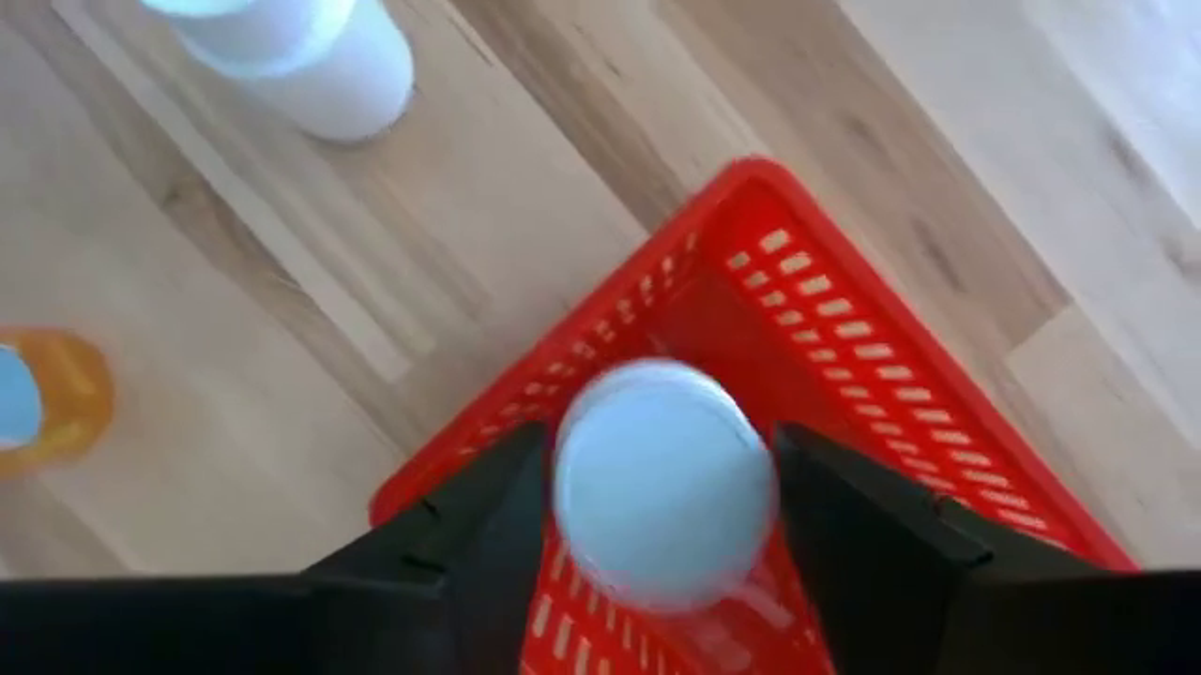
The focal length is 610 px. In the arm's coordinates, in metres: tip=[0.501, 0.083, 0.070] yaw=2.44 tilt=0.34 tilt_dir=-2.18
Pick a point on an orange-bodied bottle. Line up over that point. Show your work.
Orange-bodied bottle: pixel (47, 398)
Spot straight below the gripper: (668, 442)
Gap right in the picture ~ -0.158 m
Gap up in the picture ~ 0.001 m
Picture right, in the arm's axes = (cos(yaw), sin(yaw)) = (cos(2.44), sin(2.44)) = (-0.764, 0.645)
Picture up, in the arm's axes = (-sin(yaw), cos(yaw)) = (-0.645, -0.764)
Move = gap right * picture right + gap up * picture up = -0.158 * (-0.764, 0.645) + 0.001 * (-0.645, -0.764) = (0.120, -0.103) m
Target = tip + move = (0.501, 0.083) + (0.120, -0.103) = (0.621, -0.020) m
Distance to move = sqrt(0.120**2 + (-0.103)**2) = 0.158 m
Lined up already (within 0.02 m)? 0.158 >= 0.02, so no
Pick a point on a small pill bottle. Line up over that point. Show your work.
Small pill bottle: pixel (659, 479)
Spot straight below the gripper: (668, 442)
Gap right in the picture ~ -0.002 m
Gap up in the picture ~ -0.004 m
Picture right, in the arm's axes = (cos(yaw), sin(yaw)) = (cos(2.44), sin(2.44)) = (-0.764, 0.645)
Picture up, in the arm's axes = (-sin(yaw), cos(yaw)) = (-0.645, -0.764)
Move = gap right * picture right + gap up * picture up = -0.002 * (-0.764, 0.645) + (-0.004) * (-0.645, -0.764) = (0.004, 0.002) m
Target = tip + move = (0.501, 0.083) + (0.004, 0.002) = (0.505, 0.085) m
Distance to move = sqrt(0.004**2 + 0.002**2) = 0.004 m
Lined up already (within 0.02 m)? 0.004 < 0.02, so yes
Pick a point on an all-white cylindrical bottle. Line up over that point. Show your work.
All-white cylindrical bottle: pixel (301, 47)
Spot straight below the gripper: (668, 442)
Gap right in the picture ~ -0.075 m
Gap up in the picture ~ 0.078 m
Picture right, in the arm's axes = (cos(yaw), sin(yaw)) = (cos(2.44), sin(2.44)) = (-0.764, 0.645)
Picture up, in the arm's axes = (-sin(yaw), cos(yaw)) = (-0.645, -0.764)
Move = gap right * picture right + gap up * picture up = -0.075 * (-0.764, 0.645) + 0.078 * (-0.645, -0.764) = (0.007, -0.108) m
Target = tip + move = (0.501, 0.083) + (0.007, -0.108) = (0.508, -0.025) m
Distance to move = sqrt(0.007**2 + (-0.108)**2) = 0.108 m
Lined up already (within 0.02 m)? 0.108 >= 0.02, so no
